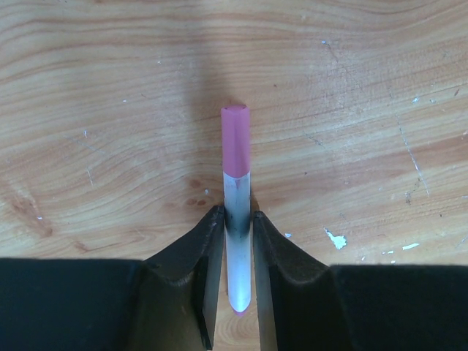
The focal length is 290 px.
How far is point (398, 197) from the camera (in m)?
0.147
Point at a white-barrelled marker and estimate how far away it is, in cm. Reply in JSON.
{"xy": [238, 248], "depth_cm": 14.9}
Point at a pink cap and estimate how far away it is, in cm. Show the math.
Pixel: (235, 140)
Edges: (235, 105), (237, 178)
Size in pixels = sqrt((237 - 235)^2 + (178 - 105)^2) = 73 px
Real size ≈ 3.3 cm
Depth = focal length * real size / size in pixels = 290 * 3.3 / 73 = 13.1 cm
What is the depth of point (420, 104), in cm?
12.6
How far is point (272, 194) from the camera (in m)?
0.146
